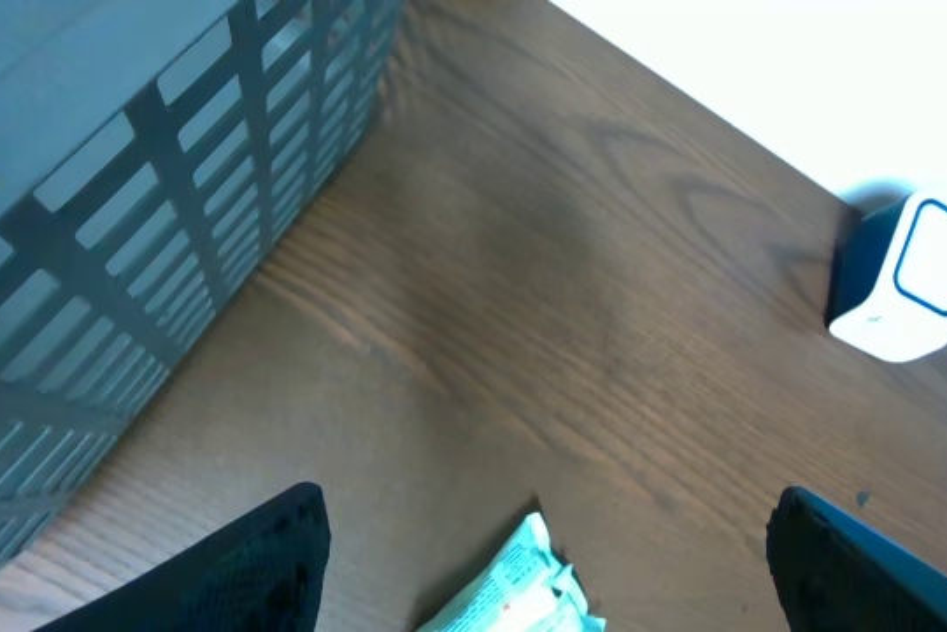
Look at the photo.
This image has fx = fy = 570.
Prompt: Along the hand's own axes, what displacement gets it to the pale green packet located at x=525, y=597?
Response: left: 1.0 centimetres, then down: 21.9 centimetres, then forward: 15.3 centimetres

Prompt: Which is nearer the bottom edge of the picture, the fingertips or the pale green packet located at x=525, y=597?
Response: the pale green packet located at x=525, y=597

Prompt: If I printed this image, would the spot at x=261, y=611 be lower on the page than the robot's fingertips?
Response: yes

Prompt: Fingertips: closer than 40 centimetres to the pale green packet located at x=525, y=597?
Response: yes

